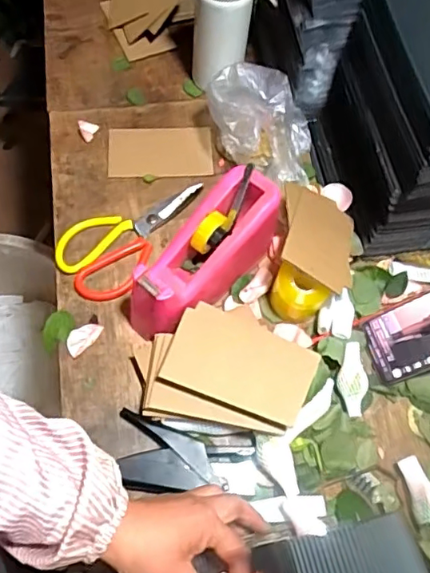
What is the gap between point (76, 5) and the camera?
0.82 meters

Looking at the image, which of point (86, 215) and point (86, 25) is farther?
point (86, 25)

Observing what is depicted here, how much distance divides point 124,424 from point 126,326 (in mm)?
109

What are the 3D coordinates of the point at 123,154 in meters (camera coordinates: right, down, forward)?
(-0.121, -0.176, 0.706)

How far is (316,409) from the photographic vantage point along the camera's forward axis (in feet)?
1.90

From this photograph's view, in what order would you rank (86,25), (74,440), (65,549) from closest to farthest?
(65,549)
(74,440)
(86,25)

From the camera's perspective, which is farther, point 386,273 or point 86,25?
point 86,25

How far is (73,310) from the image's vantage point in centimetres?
62.2

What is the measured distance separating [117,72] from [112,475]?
0.57 m

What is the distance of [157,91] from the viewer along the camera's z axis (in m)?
0.77

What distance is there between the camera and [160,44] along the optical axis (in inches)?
31.05

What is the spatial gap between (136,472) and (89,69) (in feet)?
1.82

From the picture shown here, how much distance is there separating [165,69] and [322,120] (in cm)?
24.1

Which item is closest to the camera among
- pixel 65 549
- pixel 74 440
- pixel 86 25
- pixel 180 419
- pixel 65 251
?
pixel 65 549

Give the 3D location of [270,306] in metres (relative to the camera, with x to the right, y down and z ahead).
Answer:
(0.065, 0.023, 0.639)

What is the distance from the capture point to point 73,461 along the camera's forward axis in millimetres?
431

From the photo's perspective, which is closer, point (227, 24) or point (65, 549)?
point (65, 549)

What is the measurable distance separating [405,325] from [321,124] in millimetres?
308

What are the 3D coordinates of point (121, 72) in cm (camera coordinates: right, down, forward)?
(-13.6, -31.2, 76.6)

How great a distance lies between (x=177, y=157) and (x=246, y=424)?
1.164ft

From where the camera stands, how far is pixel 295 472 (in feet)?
1.84

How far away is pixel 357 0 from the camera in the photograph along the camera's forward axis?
589mm

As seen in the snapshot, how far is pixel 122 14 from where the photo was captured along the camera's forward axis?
0.79 metres
